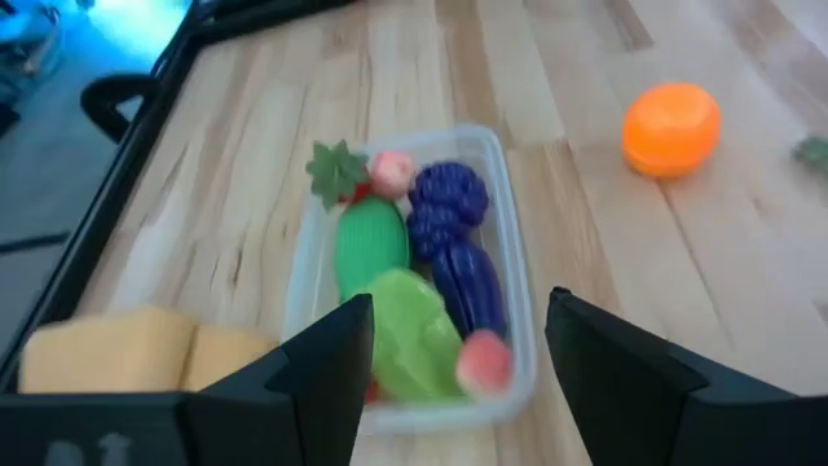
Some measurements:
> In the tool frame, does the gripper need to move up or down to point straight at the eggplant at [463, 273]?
For pointing at the eggplant at [463, 273], the required vertical shift in the end effector's frame is down.
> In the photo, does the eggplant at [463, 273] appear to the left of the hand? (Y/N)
N.
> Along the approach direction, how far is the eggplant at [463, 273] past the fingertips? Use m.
In the gripper's forward direction, the gap from the tips to the eggplant at [463, 273] measures 0.106 m.
